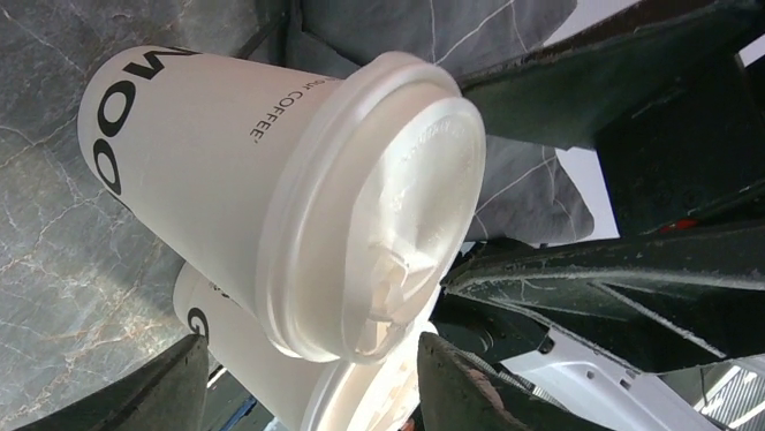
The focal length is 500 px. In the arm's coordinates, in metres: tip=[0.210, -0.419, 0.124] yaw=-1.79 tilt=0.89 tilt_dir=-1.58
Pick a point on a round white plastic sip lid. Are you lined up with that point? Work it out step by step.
Round white plastic sip lid: pixel (375, 201)
Where the gripper would land, going straight down: (96, 208)
Gap right in the image ≈ 0.010 m
Gap up in the image ≈ 0.048 m
Image right, in the arm's axes = (cos(yaw), sin(yaw)) = (cos(-1.79), sin(-1.79)) = (-0.217, -0.976)
Image up, in the arm's axes = (-sin(yaw), cos(yaw)) = (0.976, -0.217)
Move = gap right · image right + gap up · image up = 0.010 · (-0.217, -0.976) + 0.048 · (0.976, -0.217) = (0.045, -0.020) m
Goal = tip + move = (0.210, -0.419) + (0.045, -0.020) = (0.255, -0.439) m
Length of the move = √(0.045² + (-0.020)²) = 0.049 m
Lined up (within 0.02 m)? 0.049 ≥ 0.02, so no
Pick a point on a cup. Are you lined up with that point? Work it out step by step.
Cup: pixel (300, 175)
Where the gripper would land, going straight down: (96, 208)
Gap right in the image ≈ -0.002 m
Gap up in the image ≈ 0.056 m
Image right, in the arm's axes = (cos(yaw), sin(yaw)) = (cos(-1.79), sin(-1.79)) = (-0.217, -0.976)
Image up, in the arm's axes = (-sin(yaw), cos(yaw)) = (0.976, -0.217)
Move = gap right · image right + gap up · image up = -0.002 · (-0.217, -0.976) + 0.056 · (0.976, -0.217) = (0.055, -0.010) m
Goal = tip + move = (0.210, -0.419) + (0.055, -0.010) = (0.265, -0.429) m
Length of the move = √(0.055² + (-0.010)²) = 0.056 m
Lined up (within 0.02 m)? 0.056 ≥ 0.02, so no
